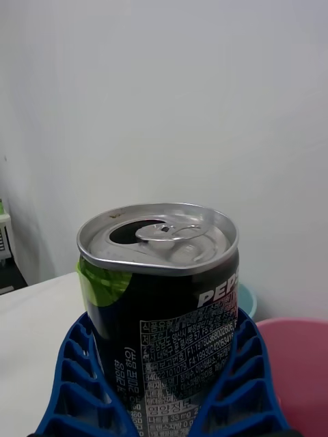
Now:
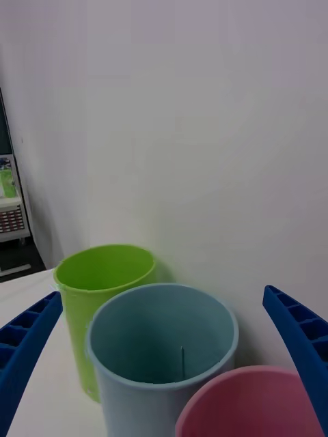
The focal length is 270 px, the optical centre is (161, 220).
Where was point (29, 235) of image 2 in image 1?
[10, 256]
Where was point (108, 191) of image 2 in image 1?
[110, 196]
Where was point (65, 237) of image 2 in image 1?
[57, 251]
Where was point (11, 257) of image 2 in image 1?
out of view
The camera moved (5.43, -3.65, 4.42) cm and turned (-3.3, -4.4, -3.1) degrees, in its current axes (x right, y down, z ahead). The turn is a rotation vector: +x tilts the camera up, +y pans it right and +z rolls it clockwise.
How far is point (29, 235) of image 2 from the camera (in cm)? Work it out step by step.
Same point in image 1: (10, 256)
Lens distortion: small
With the camera's turn undone = (10, 256) rotated by (3.3, 4.4, 3.1) degrees = (36, 232)
Shift in x = 36 - 29 = 7 px, too small to triangulate
Estimated depth ≈ 351.2 cm
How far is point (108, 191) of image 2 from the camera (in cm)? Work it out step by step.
Same point in image 1: (110, 196)
Lens distortion: small
With the camera's turn undone = (110, 196) rotated by (3.3, 4.4, 3.1) degrees = (133, 178)
Shift in x = 133 - 108 = 25 px
Pixels from centre = 133 - 161 = -28 px
Depth = (focal length × move right - pixels from centre × move ahead) / shift = (270 × 5.43 - (-28) × 4.42) / 25 = (1466.1 - (-123.76)) / 25 = 1589.86 / 25 = 63.6 cm
